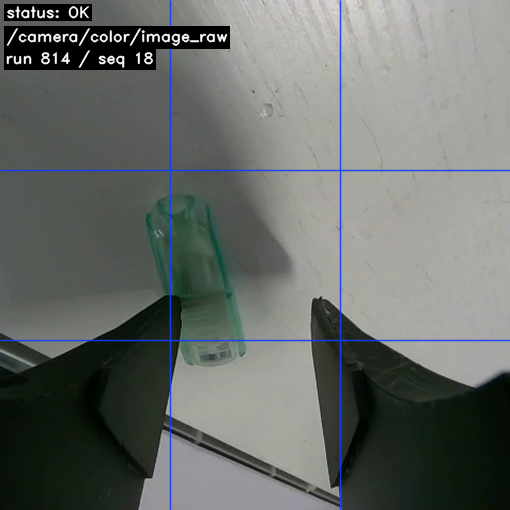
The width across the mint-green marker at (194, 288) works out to 1 in.
